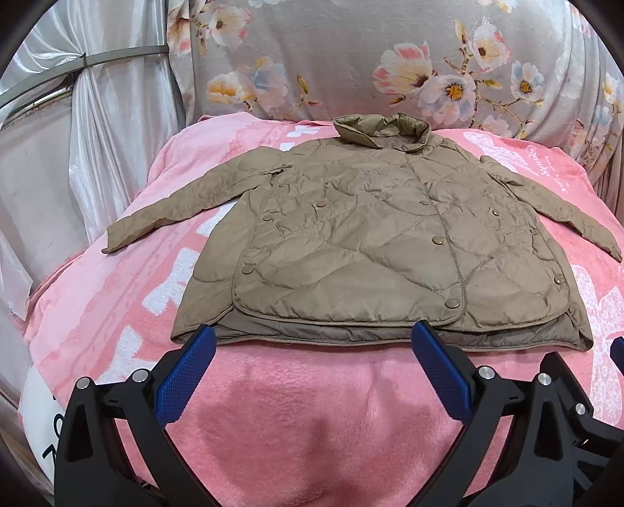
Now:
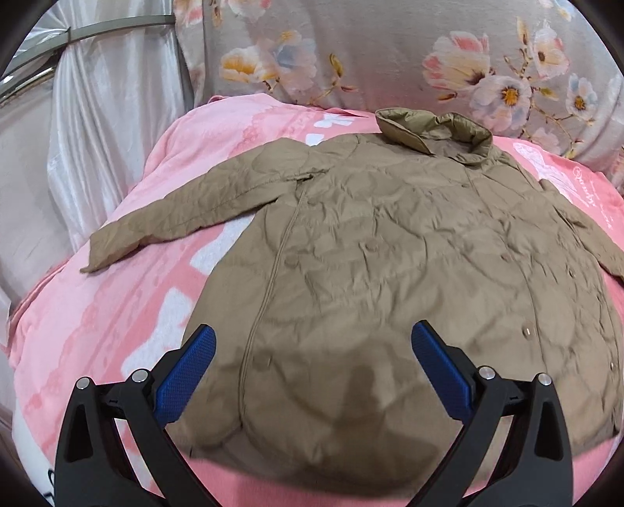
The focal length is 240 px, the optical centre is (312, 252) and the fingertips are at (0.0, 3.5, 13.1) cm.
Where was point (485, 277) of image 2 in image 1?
[398, 211]
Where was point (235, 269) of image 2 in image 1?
[228, 229]
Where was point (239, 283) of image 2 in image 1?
[231, 236]
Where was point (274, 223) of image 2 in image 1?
[255, 199]
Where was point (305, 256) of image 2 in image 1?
[276, 214]
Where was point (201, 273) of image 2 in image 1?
[204, 236]
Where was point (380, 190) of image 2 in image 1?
[330, 173]
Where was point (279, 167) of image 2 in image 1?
[258, 166]
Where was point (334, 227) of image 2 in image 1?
[295, 197]
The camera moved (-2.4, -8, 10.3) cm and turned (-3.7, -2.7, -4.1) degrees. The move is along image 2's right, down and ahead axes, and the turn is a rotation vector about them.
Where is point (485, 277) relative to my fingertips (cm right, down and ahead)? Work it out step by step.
Match in image 1: (398, 211)
Lens distortion: too large to triangulate
Depth: about 16.2 cm
Right of the camera: about 14.5 cm
Down from the camera: about 2.1 cm
From the fingertips = (right, down, depth) - fingertips = (14.5, 2.1, 16.2) - (0.0, 3.5, 13.1) = (14.5, -1.4, 3.1) cm
Between the fingers? no
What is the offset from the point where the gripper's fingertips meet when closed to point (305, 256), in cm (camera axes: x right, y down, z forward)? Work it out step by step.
Match in image 1: (276, 214)
Lens distortion: small
With the camera's turn undone = (276, 214) rotated by (3.7, 2.7, 4.1) degrees = (290, 196)
Parallax in y = 196 - 256 = -60 px
Pixels from centre = 196 - 252 = -56 px
Depth = (focal length * move down - pixels from centre * move ahead) / parallax = (240 * (-8) - (-56) * 10.3) / (-60) = (-1920 - (-576.8)) / (-60) = -1343.2 / (-60) = 22.4 cm
Right of the camera = (x - centre x) * depth / focal length = (305 - 312) * 22.4 / 240 = -0.7 cm
Down from the camera = (y - centre y) * depth / focal length = (256 - 252) * 22.4 / 240 = 0.4 cm
From the fingertips = (right, down, depth) - fingertips = (-0.7, 0.4, 22.4) - (0.0, 3.5, 13.1) = (-0.7, -3.1, 9.3) cm
Between the fingers? no
